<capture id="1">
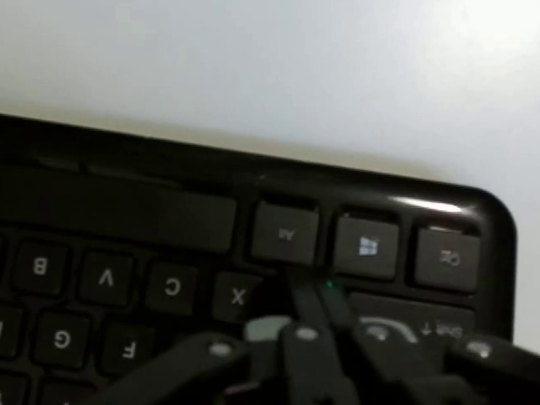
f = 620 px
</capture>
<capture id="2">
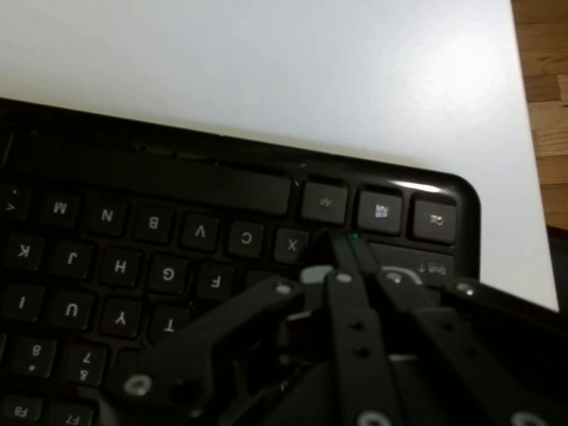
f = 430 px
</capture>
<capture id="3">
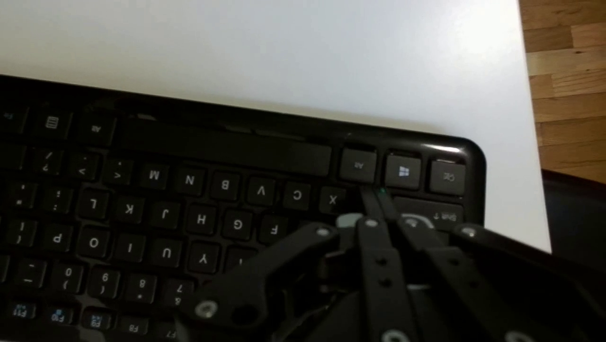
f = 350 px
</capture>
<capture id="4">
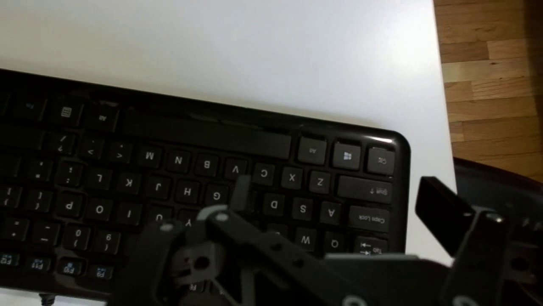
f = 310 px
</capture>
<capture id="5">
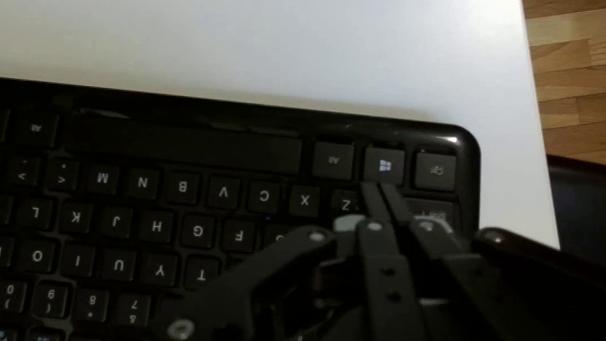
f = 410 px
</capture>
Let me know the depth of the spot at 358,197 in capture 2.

Roughly 18.4 cm.

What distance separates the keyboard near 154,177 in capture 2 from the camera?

Around 17.7 cm.

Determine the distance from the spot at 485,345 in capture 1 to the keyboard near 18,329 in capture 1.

About 11.8 cm.

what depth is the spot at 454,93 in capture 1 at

Around 21.1 cm.

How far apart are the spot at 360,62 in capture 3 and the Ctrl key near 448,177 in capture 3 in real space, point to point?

approx 8.3 cm

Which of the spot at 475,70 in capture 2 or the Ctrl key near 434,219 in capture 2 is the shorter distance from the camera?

The Ctrl key near 434,219 in capture 2 sits closer.

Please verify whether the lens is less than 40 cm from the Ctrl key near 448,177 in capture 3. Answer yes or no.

yes

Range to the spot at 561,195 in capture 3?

I'd say 24.8 cm.

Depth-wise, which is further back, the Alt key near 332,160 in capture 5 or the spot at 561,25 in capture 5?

The spot at 561,25 in capture 5, by depth.

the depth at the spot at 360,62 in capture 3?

Looks like 20.4 cm.

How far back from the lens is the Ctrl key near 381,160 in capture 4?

Roughly 21.0 cm.

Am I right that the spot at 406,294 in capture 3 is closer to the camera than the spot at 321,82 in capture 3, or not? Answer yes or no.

yes

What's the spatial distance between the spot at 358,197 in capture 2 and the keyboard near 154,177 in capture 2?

Around 8.5 cm, point to point.

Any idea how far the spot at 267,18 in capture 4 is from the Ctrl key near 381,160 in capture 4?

Somewhere around 13.4 cm.

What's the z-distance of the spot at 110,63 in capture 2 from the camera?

Depth: 19.9 cm.

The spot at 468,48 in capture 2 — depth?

Roughly 21.8 cm from the viewpoint.

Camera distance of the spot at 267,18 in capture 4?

Its depth is about 23.4 cm.

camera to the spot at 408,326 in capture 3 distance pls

Looks like 7.3 cm.

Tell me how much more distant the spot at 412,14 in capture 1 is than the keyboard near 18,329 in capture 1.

Depth difference is 5.1 cm.

